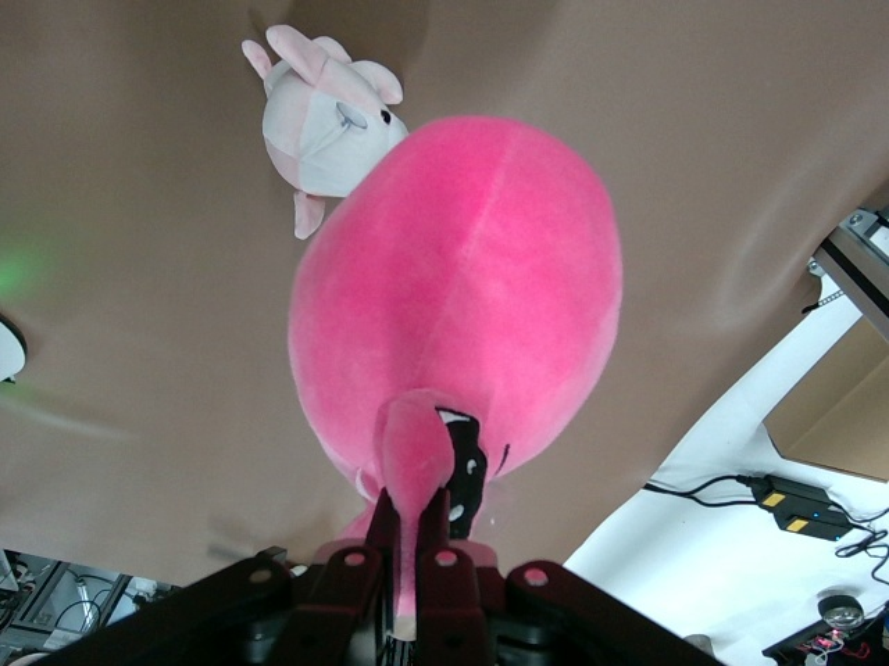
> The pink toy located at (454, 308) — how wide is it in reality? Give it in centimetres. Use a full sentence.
The pink toy located at (454, 308) measures 16.0 cm across.
